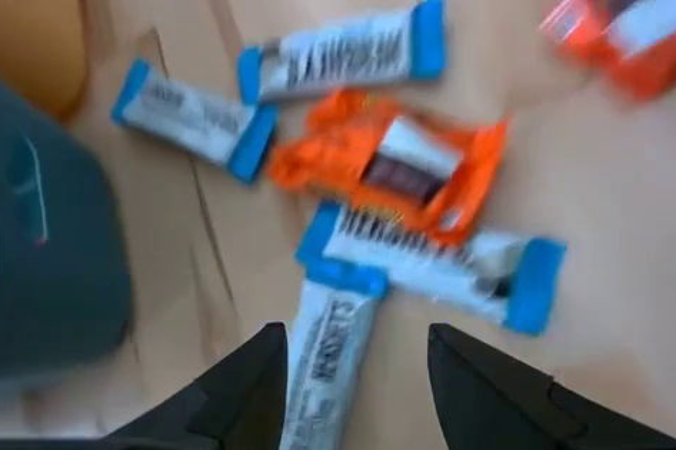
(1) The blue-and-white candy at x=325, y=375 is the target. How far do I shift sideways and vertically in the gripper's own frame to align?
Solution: It's 0.007 metres to the left and 0.042 metres down in the gripper's frame.
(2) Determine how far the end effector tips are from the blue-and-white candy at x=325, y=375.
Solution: The gap is 0.065 metres.
